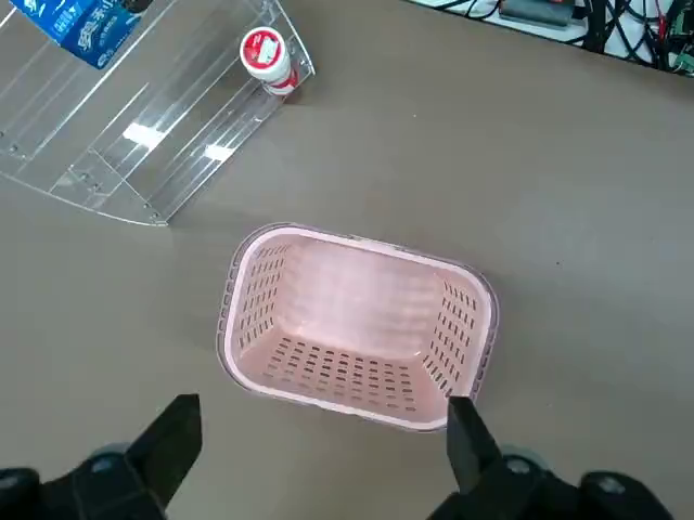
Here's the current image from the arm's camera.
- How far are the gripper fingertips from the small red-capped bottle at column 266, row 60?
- 448 mm.
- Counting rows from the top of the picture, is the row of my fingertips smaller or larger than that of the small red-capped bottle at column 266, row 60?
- Larger.
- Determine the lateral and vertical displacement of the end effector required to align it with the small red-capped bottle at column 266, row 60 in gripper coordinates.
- Left 94 mm, up 246 mm.
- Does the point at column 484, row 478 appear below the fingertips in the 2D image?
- Yes.
